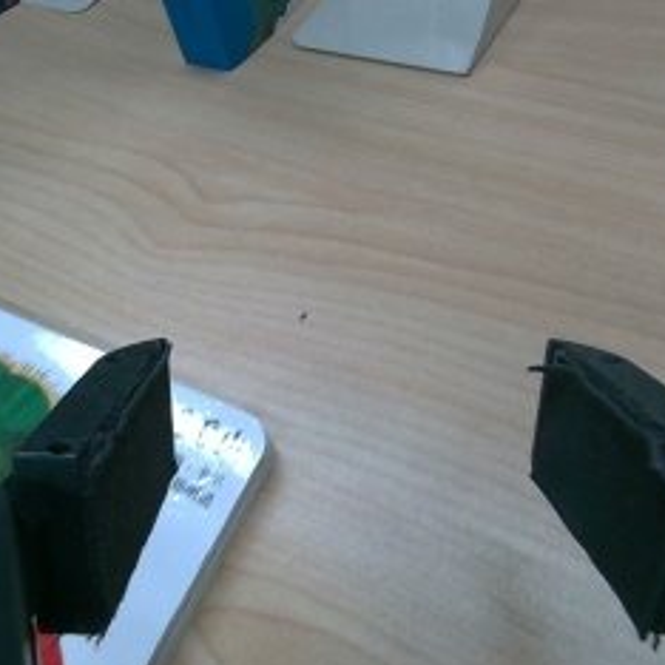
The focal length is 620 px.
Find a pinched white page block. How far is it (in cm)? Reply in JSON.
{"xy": [427, 35], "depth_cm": 25.5}
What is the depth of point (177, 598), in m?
0.139
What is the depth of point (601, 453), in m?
0.070
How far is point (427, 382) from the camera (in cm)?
17.0
